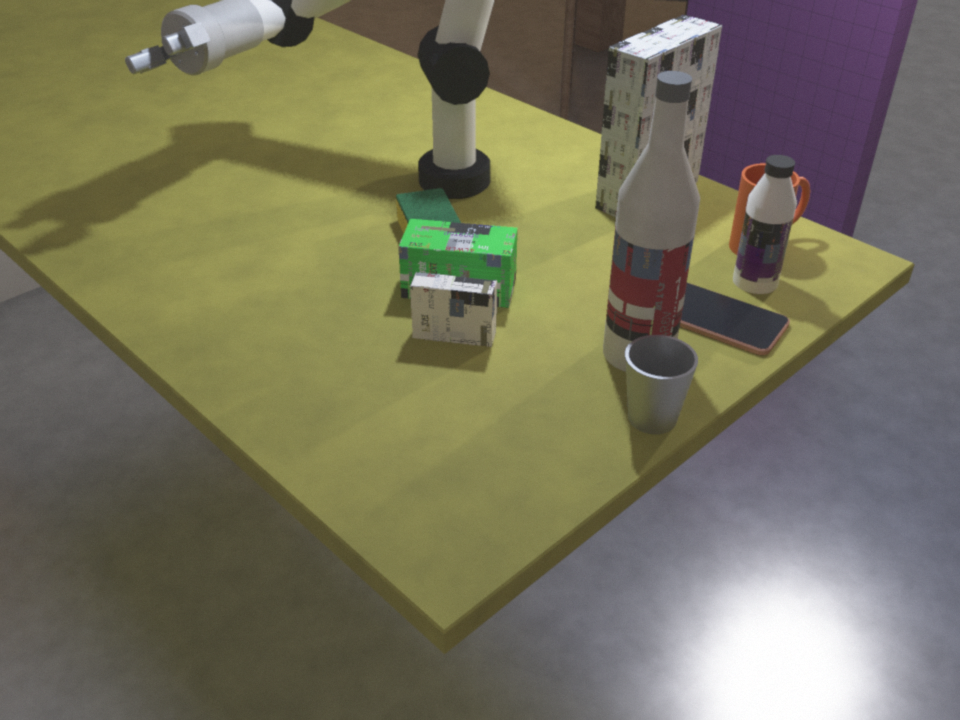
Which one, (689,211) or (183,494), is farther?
(183,494)

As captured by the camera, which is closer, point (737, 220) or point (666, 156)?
point (666, 156)

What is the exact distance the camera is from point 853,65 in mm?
2181

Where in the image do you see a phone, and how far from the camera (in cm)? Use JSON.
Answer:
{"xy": [732, 320], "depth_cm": 106.6}

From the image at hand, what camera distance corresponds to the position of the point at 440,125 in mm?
1254

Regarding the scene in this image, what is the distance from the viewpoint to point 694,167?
1.308m

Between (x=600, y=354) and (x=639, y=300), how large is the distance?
0.100 m

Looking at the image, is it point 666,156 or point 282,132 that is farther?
point 282,132

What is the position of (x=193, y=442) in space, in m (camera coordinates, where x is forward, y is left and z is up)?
(1.961, 0.575, -0.166)

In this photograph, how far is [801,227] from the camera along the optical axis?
4.067ft

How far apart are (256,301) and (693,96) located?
0.596 meters

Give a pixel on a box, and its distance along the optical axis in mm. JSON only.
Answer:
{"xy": [459, 254], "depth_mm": 1063}

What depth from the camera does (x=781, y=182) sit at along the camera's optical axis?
1.047m

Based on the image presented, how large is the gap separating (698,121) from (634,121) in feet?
0.455

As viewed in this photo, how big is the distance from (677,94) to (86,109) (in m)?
1.043

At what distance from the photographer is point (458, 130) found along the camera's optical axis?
49.32 inches

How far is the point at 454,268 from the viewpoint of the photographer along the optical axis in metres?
1.075

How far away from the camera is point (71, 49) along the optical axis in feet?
5.623

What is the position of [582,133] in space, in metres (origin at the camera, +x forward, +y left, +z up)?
(1.454, -0.153, 0.337)
